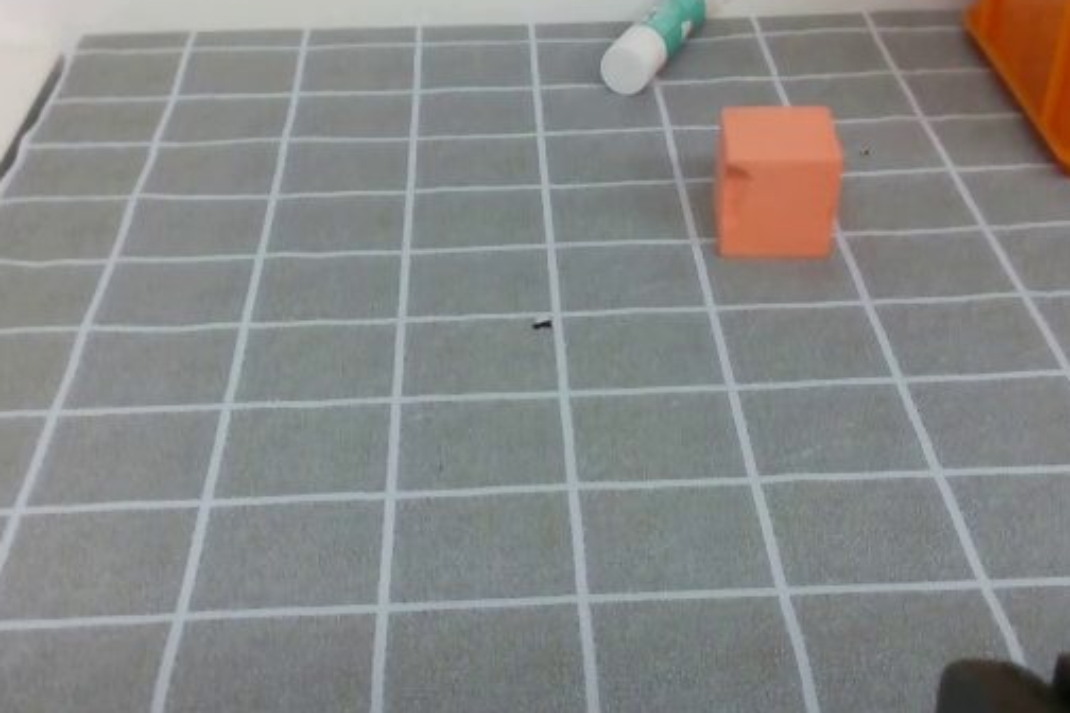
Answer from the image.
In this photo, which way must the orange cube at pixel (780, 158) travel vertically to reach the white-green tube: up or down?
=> up
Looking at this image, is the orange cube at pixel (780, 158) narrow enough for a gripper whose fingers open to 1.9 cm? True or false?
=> False.
